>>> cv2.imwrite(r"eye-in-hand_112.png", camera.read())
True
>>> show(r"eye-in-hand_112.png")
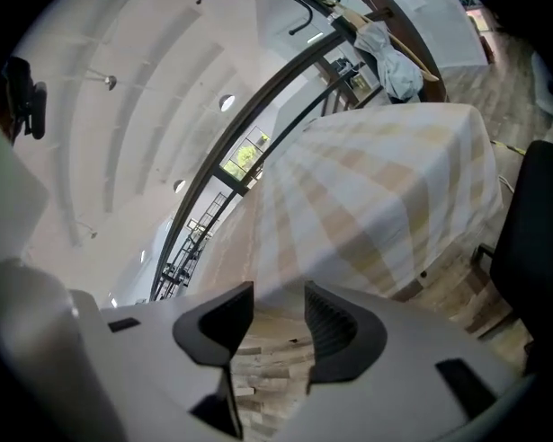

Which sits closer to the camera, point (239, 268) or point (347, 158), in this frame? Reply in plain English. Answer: Should be point (347, 158).
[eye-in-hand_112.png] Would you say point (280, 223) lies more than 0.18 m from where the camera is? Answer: Yep.
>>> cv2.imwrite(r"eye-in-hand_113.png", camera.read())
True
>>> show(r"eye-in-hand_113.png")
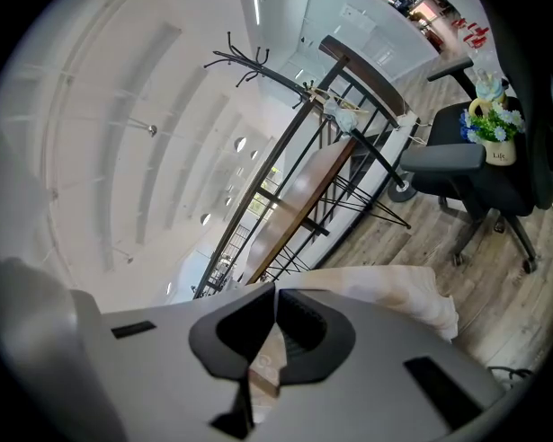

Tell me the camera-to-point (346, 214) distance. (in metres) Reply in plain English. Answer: 1.343 m, roughly.
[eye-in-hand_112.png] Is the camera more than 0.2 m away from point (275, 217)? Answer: Yep.
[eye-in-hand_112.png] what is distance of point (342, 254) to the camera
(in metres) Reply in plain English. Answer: About 0.127 m from the camera.
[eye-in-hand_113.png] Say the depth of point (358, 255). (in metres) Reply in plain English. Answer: The depth is 1.070 m.
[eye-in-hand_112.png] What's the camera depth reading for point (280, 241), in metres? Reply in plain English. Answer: Its depth is about 0.209 m.
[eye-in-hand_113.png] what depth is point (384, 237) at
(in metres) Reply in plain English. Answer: It's 0.908 m away.
